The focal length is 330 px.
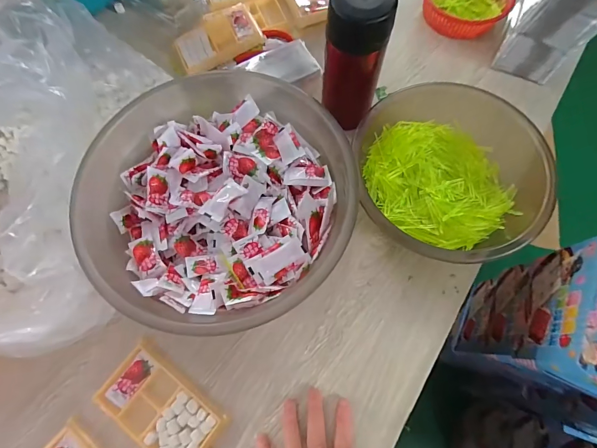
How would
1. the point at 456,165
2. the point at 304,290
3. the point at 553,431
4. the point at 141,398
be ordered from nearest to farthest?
1. the point at 304,290
2. the point at 141,398
3. the point at 456,165
4. the point at 553,431

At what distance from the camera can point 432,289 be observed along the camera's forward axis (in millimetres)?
395

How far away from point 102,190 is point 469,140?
457 mm

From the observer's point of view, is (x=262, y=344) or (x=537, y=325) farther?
(x=537, y=325)

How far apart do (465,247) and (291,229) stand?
7.83 inches

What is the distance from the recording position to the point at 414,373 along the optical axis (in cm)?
36.2

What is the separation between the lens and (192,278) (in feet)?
1.191

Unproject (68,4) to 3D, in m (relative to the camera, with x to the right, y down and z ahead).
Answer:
(-0.287, -0.273, 0.407)

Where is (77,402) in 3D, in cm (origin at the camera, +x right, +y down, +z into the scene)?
(-24.6, 19.9, 36.3)

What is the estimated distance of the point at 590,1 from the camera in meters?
0.425

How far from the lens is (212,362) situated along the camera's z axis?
373 mm

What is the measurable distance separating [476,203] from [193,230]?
0.342 metres

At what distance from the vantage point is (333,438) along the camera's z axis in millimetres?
335

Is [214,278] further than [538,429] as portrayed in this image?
No

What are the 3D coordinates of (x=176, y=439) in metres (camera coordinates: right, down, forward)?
(-0.126, 0.223, 0.339)

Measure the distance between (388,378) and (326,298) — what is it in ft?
0.361

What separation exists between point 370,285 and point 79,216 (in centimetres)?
32.9

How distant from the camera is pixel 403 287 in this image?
39.5cm

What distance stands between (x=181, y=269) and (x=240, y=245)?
73 millimetres

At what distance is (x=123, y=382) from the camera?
35.8 cm

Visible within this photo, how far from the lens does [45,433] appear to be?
0.354m

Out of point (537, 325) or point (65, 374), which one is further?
point (537, 325)

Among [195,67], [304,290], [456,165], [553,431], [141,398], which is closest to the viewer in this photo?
[304,290]
